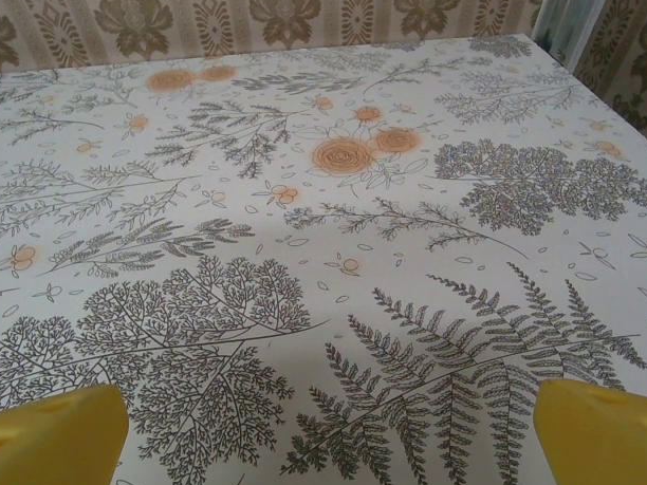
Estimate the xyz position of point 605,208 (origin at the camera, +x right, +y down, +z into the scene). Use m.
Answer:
(0.165, -0.020, 0.238)

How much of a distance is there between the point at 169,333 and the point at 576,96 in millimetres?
342

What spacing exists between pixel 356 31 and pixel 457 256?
308 mm

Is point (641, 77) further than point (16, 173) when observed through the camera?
Yes

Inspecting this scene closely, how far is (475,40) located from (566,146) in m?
0.18

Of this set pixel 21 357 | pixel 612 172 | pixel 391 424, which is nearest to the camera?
pixel 391 424

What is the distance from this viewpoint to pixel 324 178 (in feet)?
0.86

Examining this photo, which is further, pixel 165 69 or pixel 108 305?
pixel 165 69

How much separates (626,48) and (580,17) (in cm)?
6.1

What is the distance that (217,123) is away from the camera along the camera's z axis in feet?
1.00

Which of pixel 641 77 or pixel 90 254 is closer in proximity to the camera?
pixel 90 254

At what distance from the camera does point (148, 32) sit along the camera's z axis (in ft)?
1.30

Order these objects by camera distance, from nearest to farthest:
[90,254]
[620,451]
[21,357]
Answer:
[620,451], [21,357], [90,254]

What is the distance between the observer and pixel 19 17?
0.38 metres

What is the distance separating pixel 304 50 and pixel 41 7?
239 millimetres

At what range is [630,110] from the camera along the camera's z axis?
0.37m

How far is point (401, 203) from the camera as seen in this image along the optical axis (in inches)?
9.60

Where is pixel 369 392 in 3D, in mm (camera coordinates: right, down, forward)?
(19, 61, 168)

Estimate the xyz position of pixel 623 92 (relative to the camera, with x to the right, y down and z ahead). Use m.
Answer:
(0.281, -0.141, 0.381)

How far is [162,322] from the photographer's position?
19.2 centimetres

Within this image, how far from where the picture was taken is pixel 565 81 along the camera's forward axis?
340 millimetres

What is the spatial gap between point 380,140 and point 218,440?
0.21 meters

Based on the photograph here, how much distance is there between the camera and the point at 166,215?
9.49 inches
